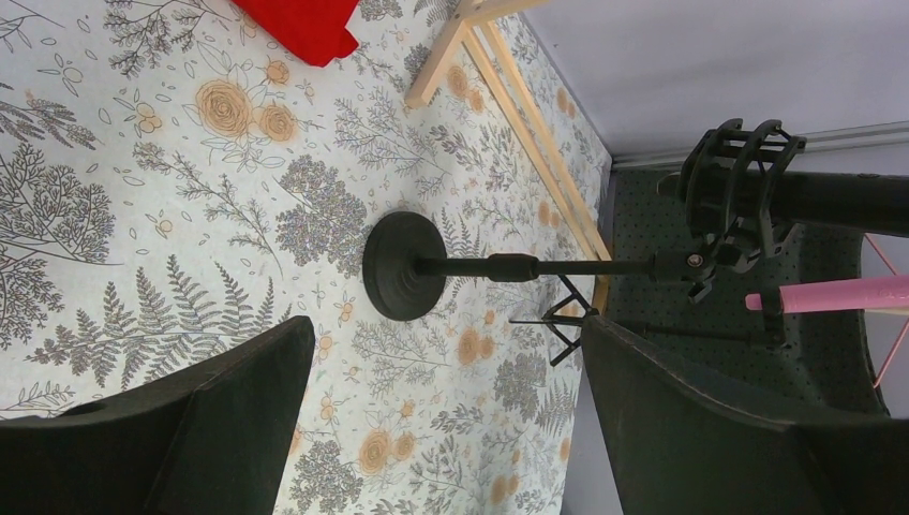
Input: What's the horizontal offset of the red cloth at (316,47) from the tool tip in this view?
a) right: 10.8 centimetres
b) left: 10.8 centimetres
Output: b
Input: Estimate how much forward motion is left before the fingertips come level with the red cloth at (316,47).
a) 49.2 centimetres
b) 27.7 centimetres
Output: b
